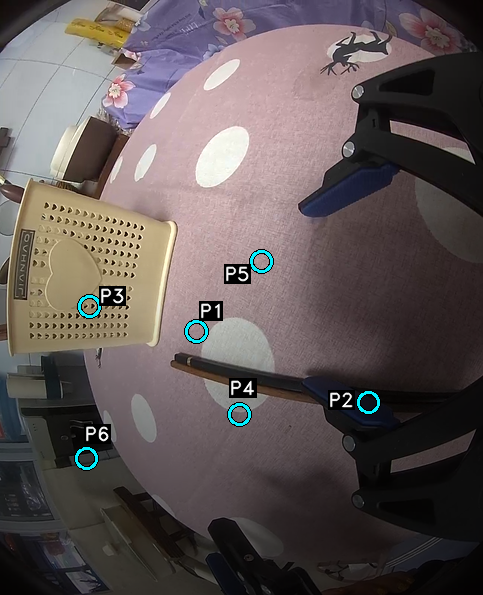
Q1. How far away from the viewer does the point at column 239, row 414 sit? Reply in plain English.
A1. Approximately 155 millimetres.

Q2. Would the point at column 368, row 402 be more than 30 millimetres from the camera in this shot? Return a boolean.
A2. true

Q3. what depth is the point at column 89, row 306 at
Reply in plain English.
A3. Close to 165 millimetres.

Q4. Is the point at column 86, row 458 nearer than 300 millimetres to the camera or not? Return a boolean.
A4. false

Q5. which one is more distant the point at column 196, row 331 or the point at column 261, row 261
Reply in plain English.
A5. The farther one is the point at column 196, row 331.

